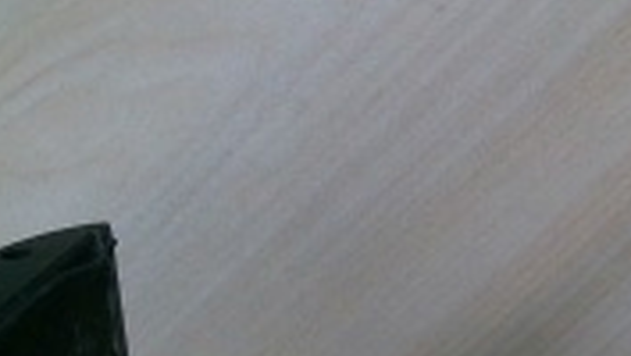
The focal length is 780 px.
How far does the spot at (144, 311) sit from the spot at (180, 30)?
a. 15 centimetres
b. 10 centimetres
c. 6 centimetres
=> c. 6 centimetres
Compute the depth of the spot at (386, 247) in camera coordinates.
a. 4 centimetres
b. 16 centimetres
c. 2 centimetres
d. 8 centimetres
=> b. 16 centimetres
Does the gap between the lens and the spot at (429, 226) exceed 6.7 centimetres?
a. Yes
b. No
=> a. Yes
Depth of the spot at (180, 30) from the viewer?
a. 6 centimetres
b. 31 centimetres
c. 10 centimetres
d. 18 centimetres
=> d. 18 centimetres
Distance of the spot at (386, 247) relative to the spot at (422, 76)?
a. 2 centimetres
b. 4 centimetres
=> b. 4 centimetres
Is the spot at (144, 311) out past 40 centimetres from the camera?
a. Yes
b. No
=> b. No
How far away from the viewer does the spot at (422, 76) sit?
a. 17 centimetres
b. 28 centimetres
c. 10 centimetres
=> a. 17 centimetres
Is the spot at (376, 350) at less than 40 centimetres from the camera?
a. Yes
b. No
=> a. Yes
